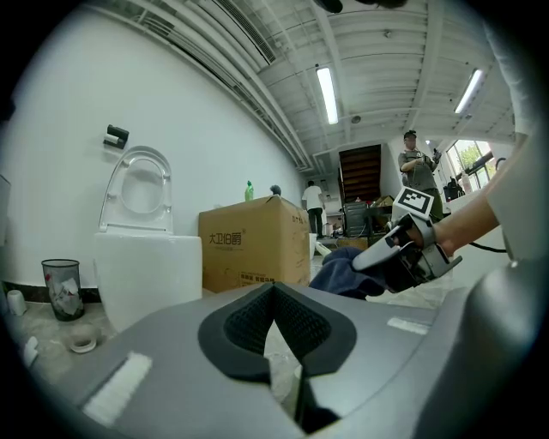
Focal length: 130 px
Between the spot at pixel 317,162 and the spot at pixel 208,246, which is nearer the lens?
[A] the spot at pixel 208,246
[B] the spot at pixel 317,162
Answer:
A
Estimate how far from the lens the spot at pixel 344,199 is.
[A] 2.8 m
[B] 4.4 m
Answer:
B
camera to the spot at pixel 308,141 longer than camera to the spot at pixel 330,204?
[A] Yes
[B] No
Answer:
B
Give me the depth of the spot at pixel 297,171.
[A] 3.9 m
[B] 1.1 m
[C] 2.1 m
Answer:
A
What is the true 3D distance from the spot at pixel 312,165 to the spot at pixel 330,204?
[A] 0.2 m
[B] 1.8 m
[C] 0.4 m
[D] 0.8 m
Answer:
B
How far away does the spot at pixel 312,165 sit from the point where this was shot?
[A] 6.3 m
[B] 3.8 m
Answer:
B
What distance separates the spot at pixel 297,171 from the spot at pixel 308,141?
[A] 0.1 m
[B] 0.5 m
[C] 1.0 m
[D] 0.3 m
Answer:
C
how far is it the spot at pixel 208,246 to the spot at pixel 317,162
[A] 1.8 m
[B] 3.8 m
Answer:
B
